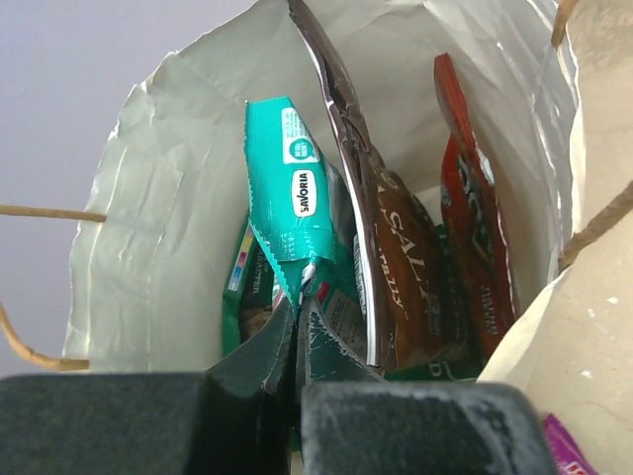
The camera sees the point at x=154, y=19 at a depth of 39.2 cm.
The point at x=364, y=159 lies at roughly 16.7 cm from the camera.
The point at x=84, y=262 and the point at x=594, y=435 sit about 40.7 cm from each other.
